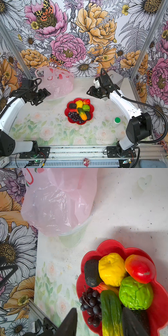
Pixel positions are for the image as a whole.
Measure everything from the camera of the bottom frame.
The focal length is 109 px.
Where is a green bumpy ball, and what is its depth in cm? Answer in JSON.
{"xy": [135, 293], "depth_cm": 21.8}
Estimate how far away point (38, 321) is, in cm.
58.1
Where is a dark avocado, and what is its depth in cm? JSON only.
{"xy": [91, 273], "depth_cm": 27.3}
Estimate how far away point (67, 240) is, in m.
0.466
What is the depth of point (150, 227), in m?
0.265
